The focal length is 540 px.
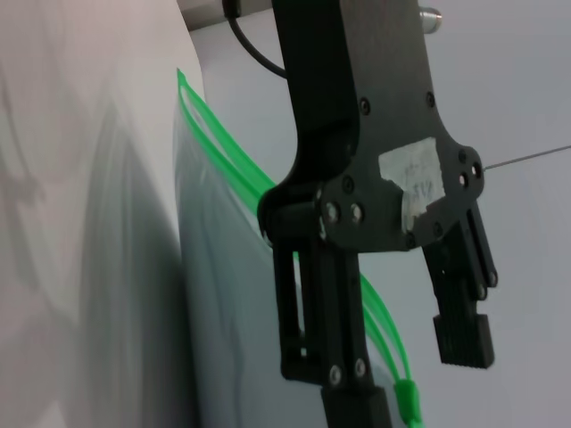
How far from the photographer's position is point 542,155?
544mm

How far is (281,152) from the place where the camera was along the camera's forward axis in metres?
0.630

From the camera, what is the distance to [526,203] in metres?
0.524

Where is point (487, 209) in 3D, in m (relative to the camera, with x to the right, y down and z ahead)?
(0.190, -0.006, 0.528)

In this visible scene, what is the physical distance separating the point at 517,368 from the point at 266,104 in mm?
408

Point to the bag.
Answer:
[224, 295]

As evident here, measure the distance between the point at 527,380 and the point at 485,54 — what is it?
14.18 inches

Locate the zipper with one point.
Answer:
[233, 152]

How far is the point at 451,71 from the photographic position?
2.014 feet

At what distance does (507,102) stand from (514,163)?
0.076 m

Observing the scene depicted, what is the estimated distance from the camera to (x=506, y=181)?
0.539m

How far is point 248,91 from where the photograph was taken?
68.9 centimetres

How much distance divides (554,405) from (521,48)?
1.262ft

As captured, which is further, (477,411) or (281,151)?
(281,151)

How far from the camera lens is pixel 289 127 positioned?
2.111 feet

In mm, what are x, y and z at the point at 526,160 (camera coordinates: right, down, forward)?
(235, -54, 545)

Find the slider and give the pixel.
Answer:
(406, 396)

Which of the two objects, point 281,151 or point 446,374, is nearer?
point 446,374

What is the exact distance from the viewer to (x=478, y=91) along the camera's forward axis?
23.43 inches
